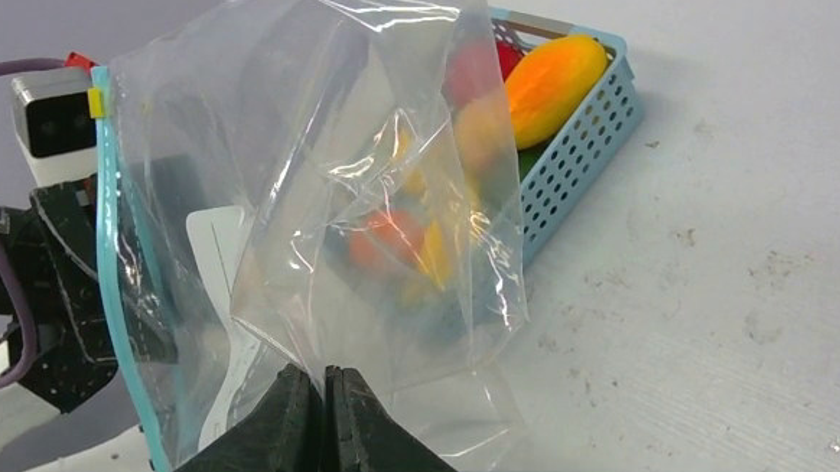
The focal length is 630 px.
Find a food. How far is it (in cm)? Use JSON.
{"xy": [556, 74], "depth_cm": 49.3}
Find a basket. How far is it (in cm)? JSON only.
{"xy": [582, 149], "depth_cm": 52.3}
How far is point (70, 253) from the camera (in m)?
0.332
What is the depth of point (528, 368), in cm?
53.1
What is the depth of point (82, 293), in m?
0.347
